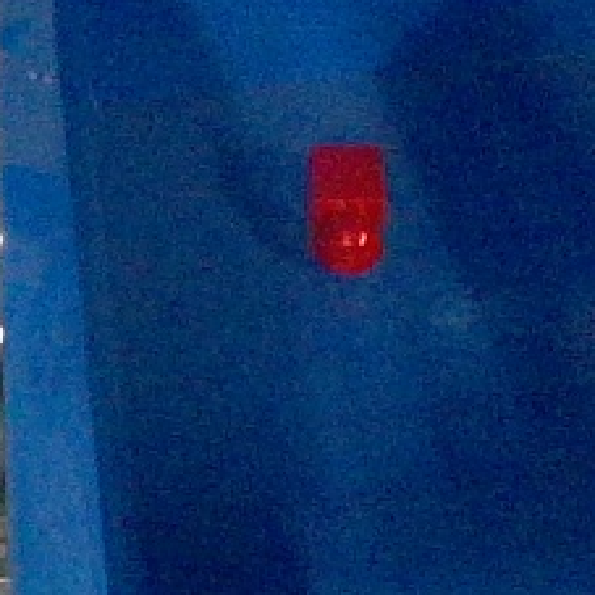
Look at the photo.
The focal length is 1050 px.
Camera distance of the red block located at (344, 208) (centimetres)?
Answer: around 45.3 cm
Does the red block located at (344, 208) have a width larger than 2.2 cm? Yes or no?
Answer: yes
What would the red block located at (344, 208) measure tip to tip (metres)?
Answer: around 0.059 m
